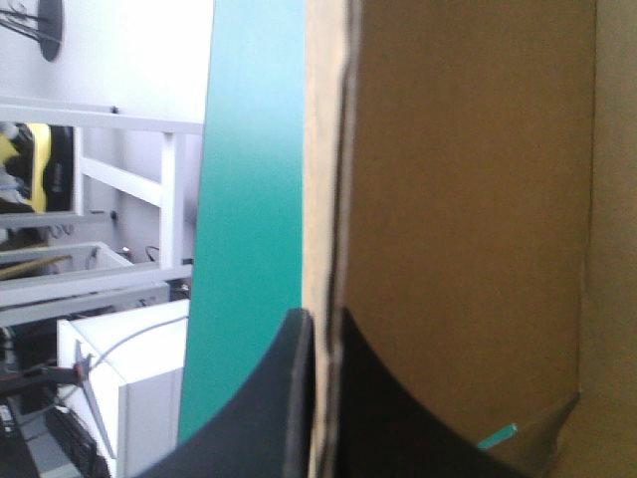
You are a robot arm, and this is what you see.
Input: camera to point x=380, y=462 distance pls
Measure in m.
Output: Point x=380, y=462 appears at a camera distance of 0.060 meters.
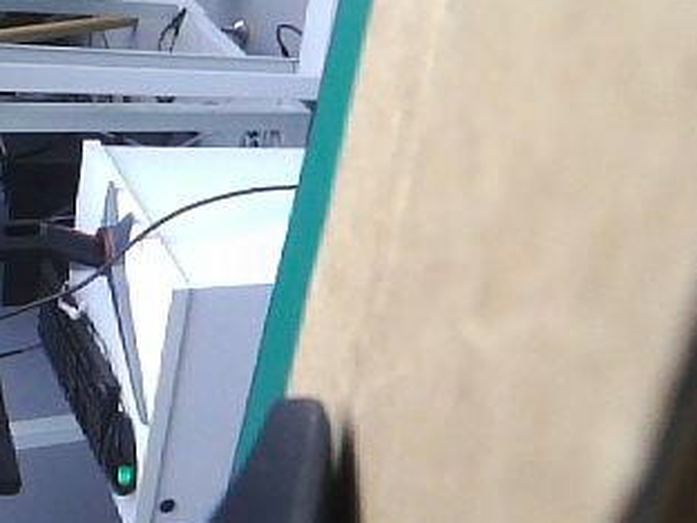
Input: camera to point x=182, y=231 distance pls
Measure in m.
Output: Point x=182, y=231 appears at a camera distance of 1.567 meters.
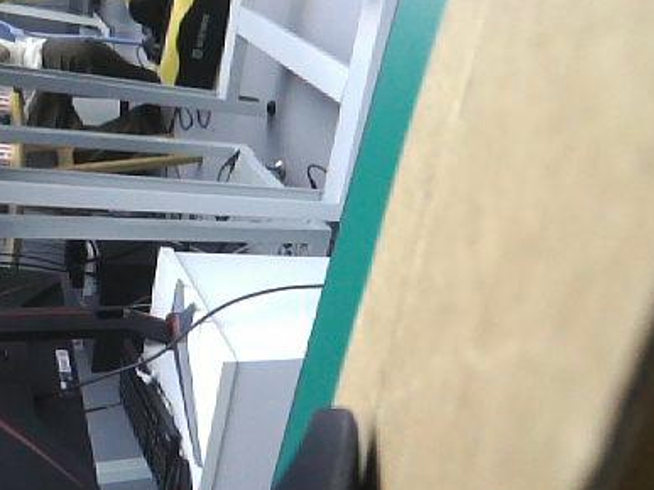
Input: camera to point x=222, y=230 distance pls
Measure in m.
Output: Point x=222, y=230 appears at a camera distance of 2.024 meters.
